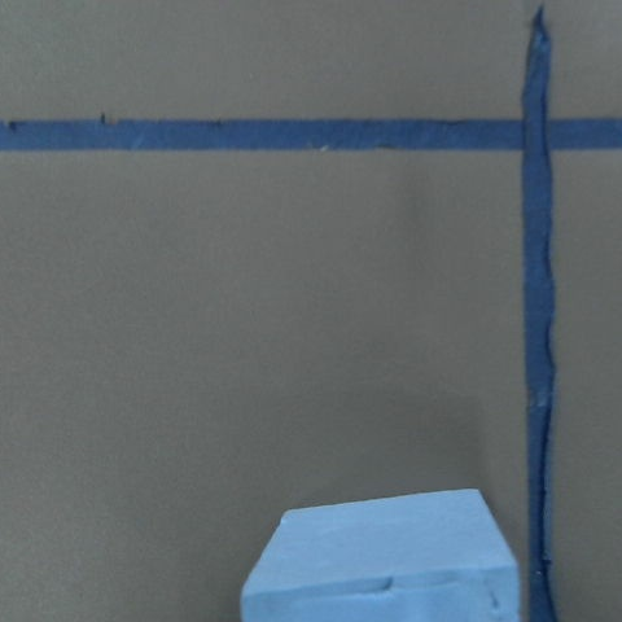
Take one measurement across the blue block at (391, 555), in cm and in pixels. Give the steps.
Real size ~ 6.0 cm
Endpoints: (262, 555), (512, 555)
Size in the image = 512 - 262 = 250 px
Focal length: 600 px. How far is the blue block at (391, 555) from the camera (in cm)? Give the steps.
Distance = focal length * real size / size in the image = 600 * 6.0 / 250 = 14.4 cm
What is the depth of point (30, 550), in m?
0.18
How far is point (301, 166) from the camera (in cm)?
18.1
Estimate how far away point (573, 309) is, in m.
0.18
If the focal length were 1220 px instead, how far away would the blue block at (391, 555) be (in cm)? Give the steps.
Distance = focal length * real size / size in the image = 1220 * 6.0 / 250 = 29.3 cm
